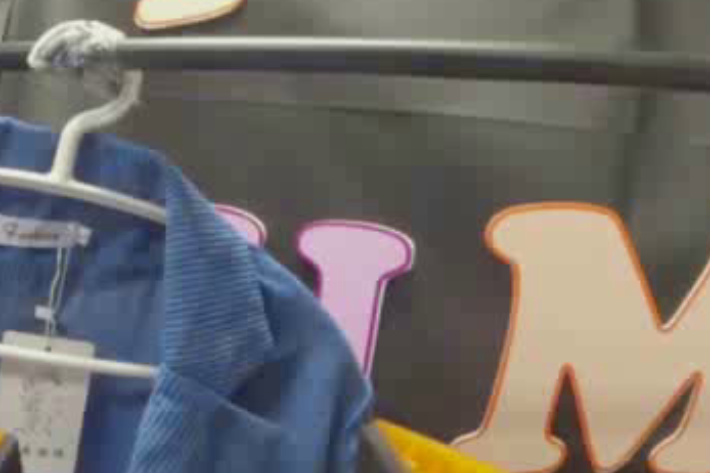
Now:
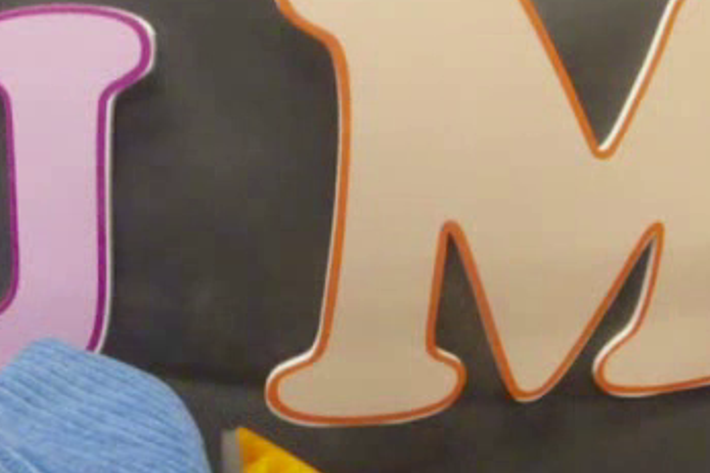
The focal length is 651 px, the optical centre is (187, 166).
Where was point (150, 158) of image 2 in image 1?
[402, 319]
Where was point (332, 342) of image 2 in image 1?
[490, 427]
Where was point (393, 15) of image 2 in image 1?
[549, 247]
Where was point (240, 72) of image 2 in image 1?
[460, 272]
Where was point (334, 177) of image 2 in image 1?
[506, 336]
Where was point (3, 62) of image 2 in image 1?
[319, 252]
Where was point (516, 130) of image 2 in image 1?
[612, 315]
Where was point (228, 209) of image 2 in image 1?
[444, 350]
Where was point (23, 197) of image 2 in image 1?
hidden
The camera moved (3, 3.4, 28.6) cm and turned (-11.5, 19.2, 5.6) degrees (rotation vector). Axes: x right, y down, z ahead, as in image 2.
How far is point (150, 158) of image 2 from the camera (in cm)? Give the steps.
In image 1: (402, 319)
Lens distortion: too large to triangulate
Depth by eye ≈ 37.2 cm
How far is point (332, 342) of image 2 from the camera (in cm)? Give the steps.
In image 1: (490, 427)
Lens distortion: too large to triangulate
Depth by eye ≈ 33.8 cm
